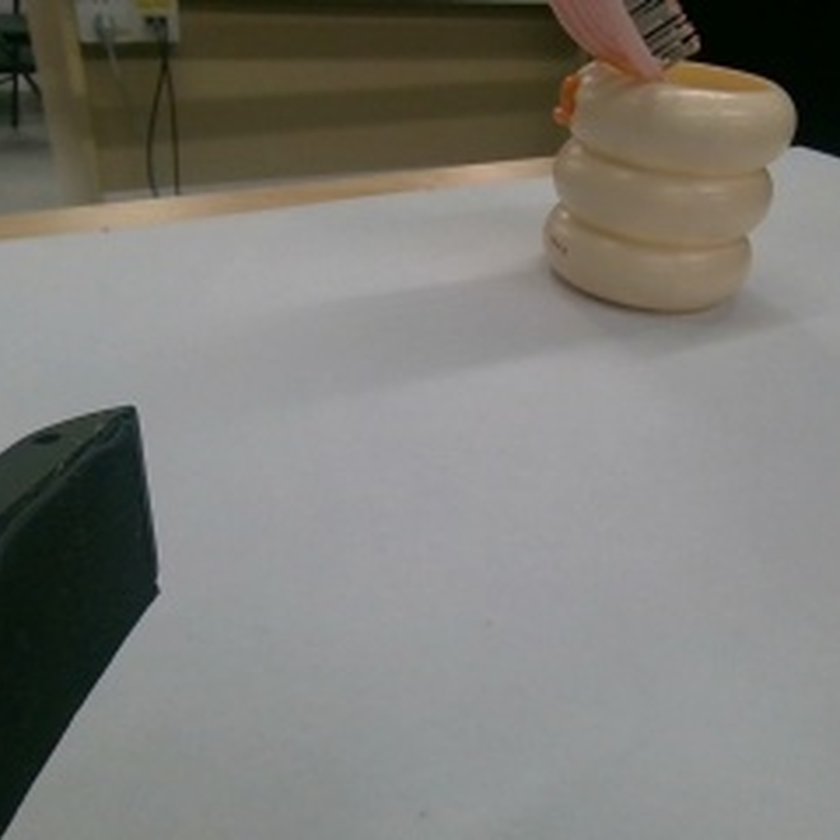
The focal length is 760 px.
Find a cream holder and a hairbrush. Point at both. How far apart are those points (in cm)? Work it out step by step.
Cream holder: at (663, 183), depth ≈ 32.8 cm
Hairbrush: at (617, 36), depth ≈ 29.6 cm
Difference across the image ≈ 5.5 cm
Depth difference = 32.8 − 29.6 = 3.2 cm
Straight-line distance = √(difference across the image² + depth difference²) = √(5.5² + 3.2²) = 6.4 cm
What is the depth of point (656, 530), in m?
0.234
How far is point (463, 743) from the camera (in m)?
0.167
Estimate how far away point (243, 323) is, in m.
0.322
